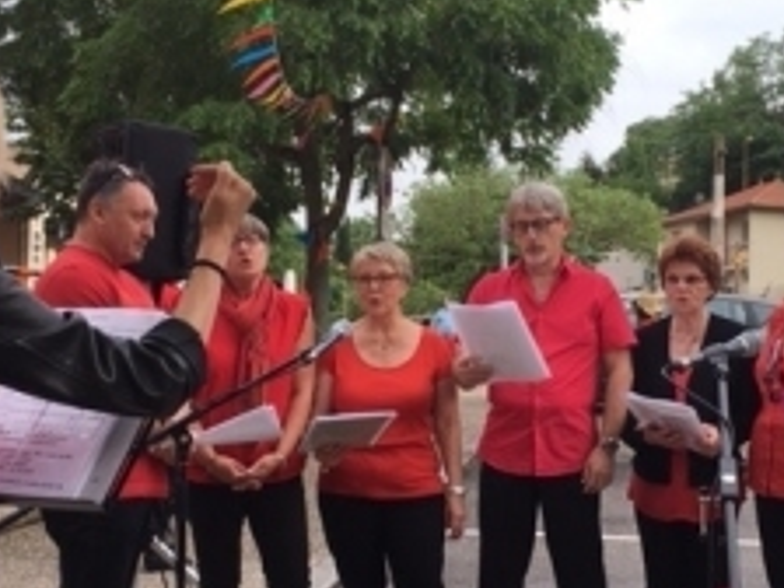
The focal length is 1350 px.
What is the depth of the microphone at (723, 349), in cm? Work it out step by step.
Edges: (691, 361), (764, 336)
Physical size across the view ≈ 21.4 cm
Size in pixels = √((764 - 691)² + (361 - 336)²) = 77 px
Depth = focal length · physical size / size in pixels = 1350 · 21.4 / 77 = 375.2 cm
